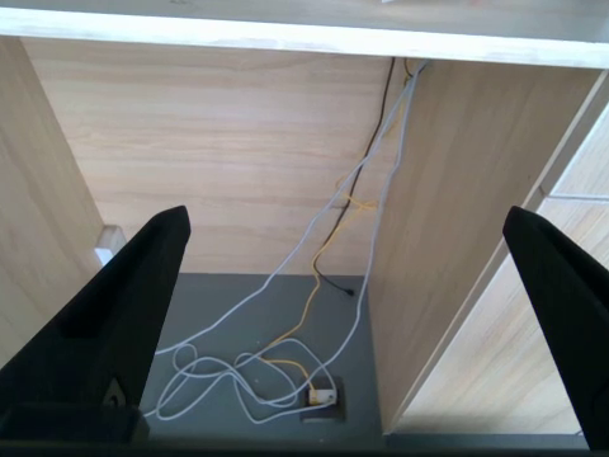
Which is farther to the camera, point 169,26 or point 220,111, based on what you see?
point 220,111

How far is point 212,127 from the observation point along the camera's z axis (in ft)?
3.17

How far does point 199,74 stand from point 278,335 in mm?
713

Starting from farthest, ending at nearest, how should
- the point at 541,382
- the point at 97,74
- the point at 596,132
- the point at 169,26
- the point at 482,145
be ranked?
the point at 97,74 → the point at 541,382 → the point at 482,145 → the point at 596,132 → the point at 169,26

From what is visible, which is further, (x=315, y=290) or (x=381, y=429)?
(x=315, y=290)

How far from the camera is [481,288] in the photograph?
55.0 cm

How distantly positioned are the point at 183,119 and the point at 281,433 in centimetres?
78.0

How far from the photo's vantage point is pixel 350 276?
4.410 ft

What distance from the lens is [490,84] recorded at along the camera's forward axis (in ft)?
1.80

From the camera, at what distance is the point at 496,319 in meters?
0.56

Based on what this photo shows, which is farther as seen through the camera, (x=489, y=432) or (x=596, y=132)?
(x=489, y=432)

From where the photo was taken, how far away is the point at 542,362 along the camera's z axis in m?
0.65

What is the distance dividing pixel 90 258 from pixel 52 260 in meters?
0.17

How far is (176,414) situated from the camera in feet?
3.57

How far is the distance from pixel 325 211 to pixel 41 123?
2.156ft

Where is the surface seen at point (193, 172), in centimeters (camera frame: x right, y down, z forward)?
(-26.5, -13.5, 106.1)

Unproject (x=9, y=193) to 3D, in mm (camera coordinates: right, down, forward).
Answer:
(-528, -62, 800)

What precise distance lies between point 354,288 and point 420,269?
53.0 centimetres

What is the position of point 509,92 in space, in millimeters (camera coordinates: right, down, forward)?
(239, -158, 495)

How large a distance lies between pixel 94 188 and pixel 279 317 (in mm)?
599

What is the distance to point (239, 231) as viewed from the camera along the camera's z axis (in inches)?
47.73

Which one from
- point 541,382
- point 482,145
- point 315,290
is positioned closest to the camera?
point 482,145

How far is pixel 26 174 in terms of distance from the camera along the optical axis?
33.38 inches
